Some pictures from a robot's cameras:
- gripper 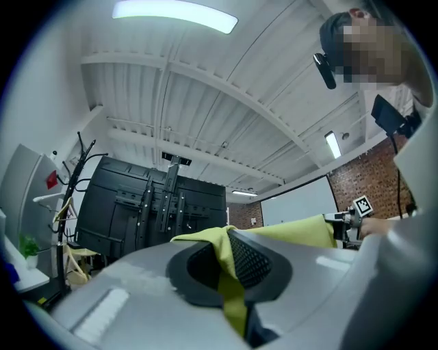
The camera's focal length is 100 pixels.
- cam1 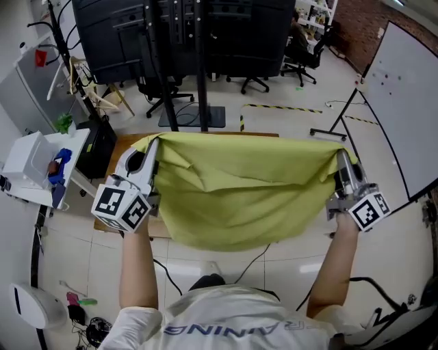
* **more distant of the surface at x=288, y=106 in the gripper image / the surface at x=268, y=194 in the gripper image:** The surface at x=268, y=194 in the gripper image
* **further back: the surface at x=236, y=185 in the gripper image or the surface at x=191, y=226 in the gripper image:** The surface at x=236, y=185 in the gripper image
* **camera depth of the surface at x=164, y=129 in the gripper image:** 1.77 metres
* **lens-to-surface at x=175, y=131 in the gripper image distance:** 1.85 metres
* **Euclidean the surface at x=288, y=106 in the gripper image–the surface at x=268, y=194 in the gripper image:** 3.43 metres
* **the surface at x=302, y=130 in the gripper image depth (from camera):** 1.72 metres
